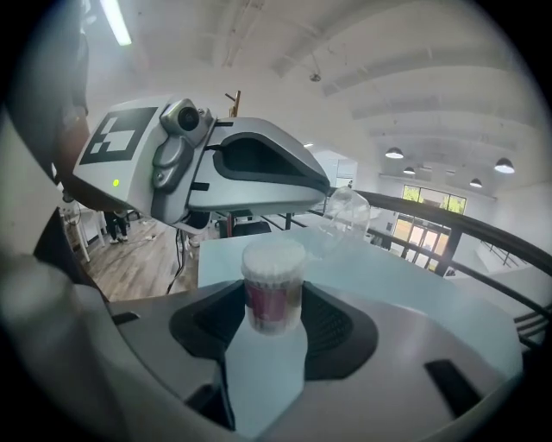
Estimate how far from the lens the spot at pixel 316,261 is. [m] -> approx. 0.486 m
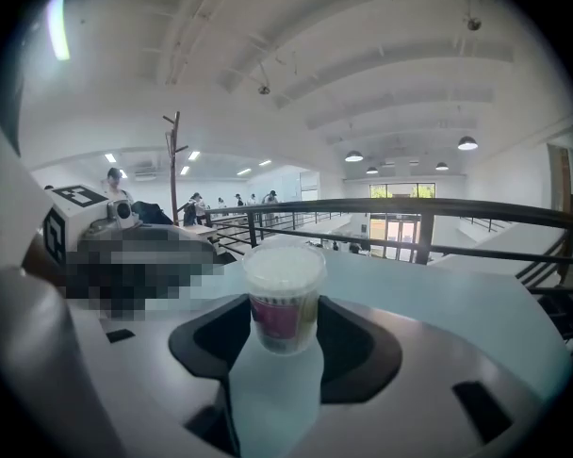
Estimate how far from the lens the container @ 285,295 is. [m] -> approx. 0.073 m
